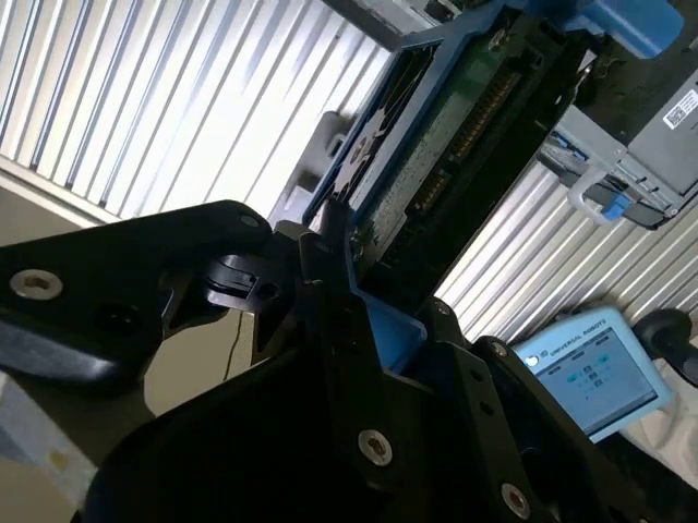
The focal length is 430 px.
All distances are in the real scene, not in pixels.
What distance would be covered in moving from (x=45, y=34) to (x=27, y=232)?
0.232m

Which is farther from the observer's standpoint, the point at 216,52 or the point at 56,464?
the point at 216,52

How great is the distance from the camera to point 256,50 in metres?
0.437

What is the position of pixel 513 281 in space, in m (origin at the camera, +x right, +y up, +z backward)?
(0.210, -0.028, -0.545)

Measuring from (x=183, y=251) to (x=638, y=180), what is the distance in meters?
0.351

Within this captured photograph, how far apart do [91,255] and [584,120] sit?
326mm

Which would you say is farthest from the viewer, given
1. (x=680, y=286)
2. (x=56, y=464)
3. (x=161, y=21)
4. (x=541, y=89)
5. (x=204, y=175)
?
(x=680, y=286)

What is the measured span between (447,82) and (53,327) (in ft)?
0.403

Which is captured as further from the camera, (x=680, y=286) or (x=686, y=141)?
(x=680, y=286)

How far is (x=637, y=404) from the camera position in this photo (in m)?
0.604

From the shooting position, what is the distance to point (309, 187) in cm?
48.4

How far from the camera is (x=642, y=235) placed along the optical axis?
519 millimetres

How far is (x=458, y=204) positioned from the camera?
122 millimetres

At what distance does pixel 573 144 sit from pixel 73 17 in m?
0.478

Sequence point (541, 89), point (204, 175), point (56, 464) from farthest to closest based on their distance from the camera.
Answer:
point (204, 175)
point (541, 89)
point (56, 464)

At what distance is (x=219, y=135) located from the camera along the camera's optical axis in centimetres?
47.4

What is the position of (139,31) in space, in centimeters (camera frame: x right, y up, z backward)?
(-20.9, 22.9, -42.9)

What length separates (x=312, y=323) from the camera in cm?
8.9

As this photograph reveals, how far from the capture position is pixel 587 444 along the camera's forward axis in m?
0.094

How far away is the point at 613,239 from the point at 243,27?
482mm

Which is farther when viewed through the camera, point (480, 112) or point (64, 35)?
point (64, 35)

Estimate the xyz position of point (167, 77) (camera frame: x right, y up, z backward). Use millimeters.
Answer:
(-188, 190, -448)

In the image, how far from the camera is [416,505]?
6.9 cm
